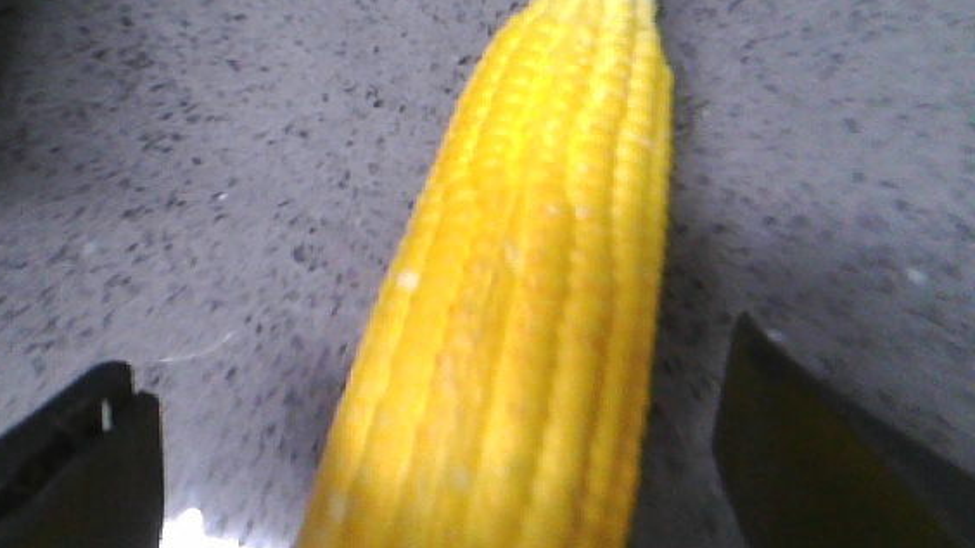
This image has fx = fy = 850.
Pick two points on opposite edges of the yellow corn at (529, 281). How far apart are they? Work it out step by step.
Physical span ~ 4.4 cm
Edges: (398, 255), (655, 307)
Apparent span = sqrt((655 - 398)**2 + (307 - 255)**2) = 262 px
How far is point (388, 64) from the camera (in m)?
0.203
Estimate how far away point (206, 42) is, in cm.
21.2
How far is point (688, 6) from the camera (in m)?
0.197
